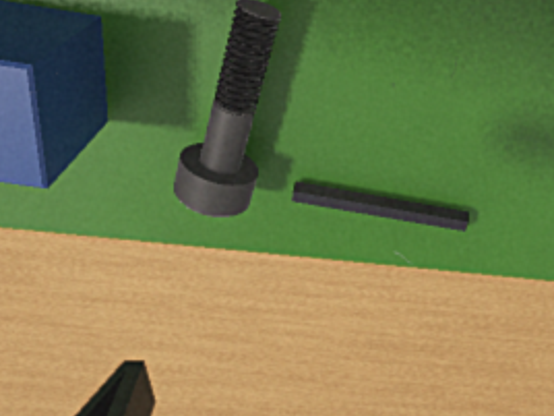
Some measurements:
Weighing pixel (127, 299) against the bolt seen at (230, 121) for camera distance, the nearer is the bolt seen at (230, 121).
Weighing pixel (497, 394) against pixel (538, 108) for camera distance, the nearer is pixel (538, 108).
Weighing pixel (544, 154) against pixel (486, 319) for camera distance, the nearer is pixel (544, 154).
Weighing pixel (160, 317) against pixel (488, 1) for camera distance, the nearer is pixel (488, 1).
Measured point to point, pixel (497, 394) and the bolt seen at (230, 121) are 1562 mm apart.
